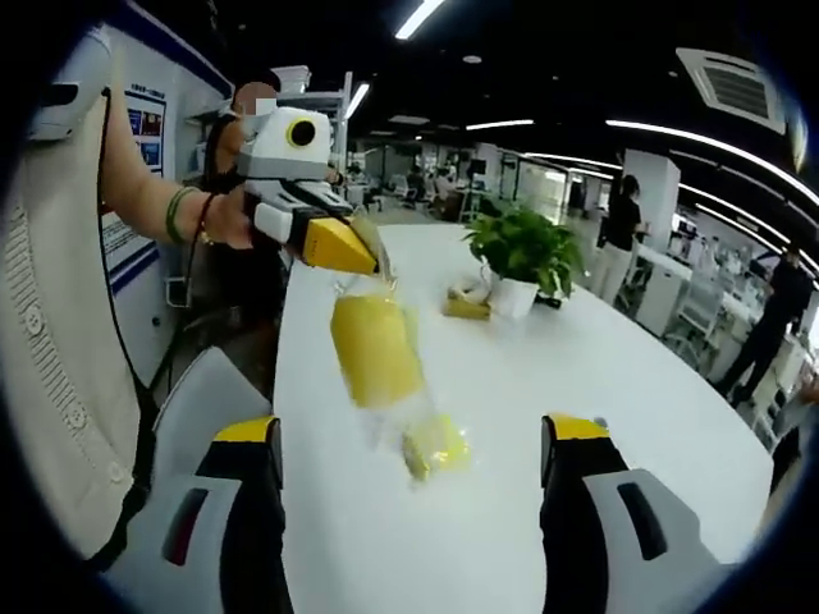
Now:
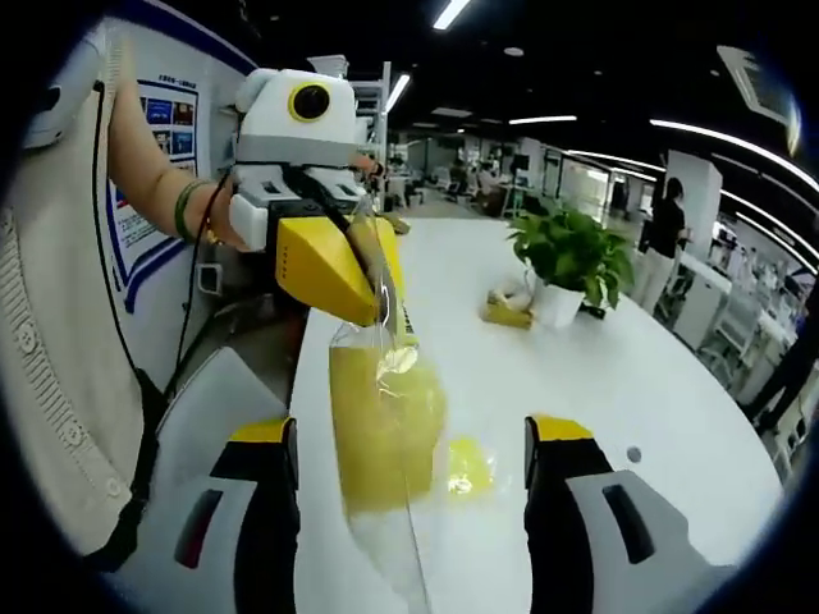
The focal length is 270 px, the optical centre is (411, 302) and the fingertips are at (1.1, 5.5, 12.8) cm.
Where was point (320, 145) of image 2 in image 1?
[308, 164]
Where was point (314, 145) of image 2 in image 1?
[303, 165]
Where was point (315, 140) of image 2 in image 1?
[304, 161]
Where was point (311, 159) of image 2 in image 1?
[301, 175]
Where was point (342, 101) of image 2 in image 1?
[323, 131]
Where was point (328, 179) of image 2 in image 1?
[315, 190]
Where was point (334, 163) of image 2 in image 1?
[316, 177]
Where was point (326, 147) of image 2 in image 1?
[312, 166]
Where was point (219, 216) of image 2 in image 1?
[215, 220]
